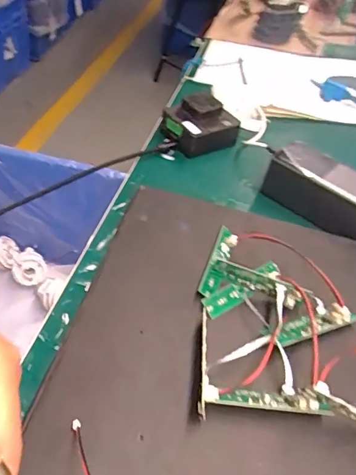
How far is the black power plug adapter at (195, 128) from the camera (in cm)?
54.3
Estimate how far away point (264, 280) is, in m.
0.358
